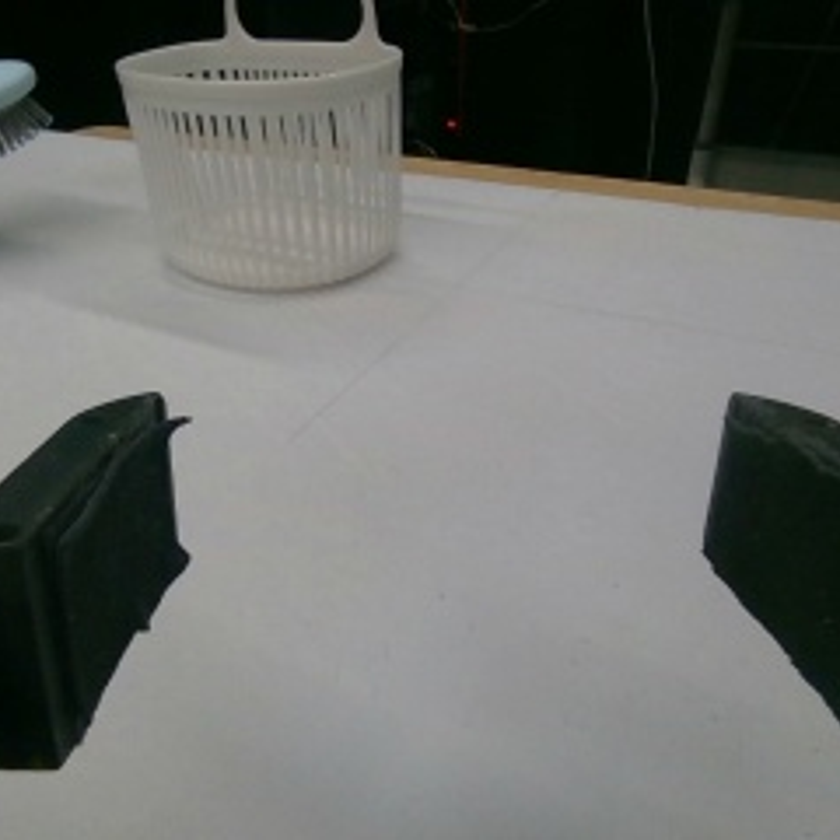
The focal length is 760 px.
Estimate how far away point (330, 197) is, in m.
0.33
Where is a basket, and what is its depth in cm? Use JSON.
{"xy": [264, 117], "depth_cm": 30.2}
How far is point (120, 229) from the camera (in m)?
0.44
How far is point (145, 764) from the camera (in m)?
0.16
